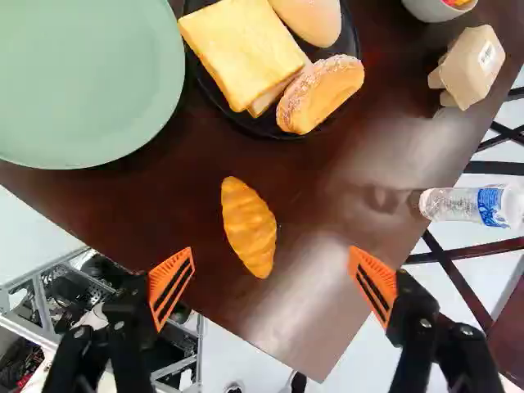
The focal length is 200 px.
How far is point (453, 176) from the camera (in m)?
0.40
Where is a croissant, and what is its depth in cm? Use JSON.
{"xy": [248, 228], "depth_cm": 24.0}
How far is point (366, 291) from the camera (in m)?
0.15
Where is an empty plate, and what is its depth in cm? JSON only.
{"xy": [82, 82], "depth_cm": 21.2}
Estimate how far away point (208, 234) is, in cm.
27.0
